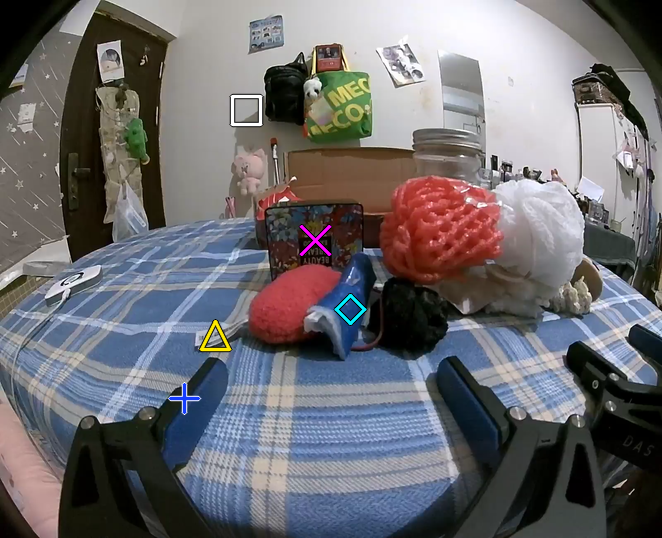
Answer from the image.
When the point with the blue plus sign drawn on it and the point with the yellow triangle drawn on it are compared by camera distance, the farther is the point with the yellow triangle drawn on it.
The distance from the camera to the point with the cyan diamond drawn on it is 0.12 m.
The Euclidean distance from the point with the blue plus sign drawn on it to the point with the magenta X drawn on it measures 0.13 m.
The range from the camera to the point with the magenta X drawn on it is 0.17 m.
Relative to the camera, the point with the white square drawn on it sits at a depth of 1.13 m.
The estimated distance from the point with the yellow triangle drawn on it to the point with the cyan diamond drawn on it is 0.08 m.
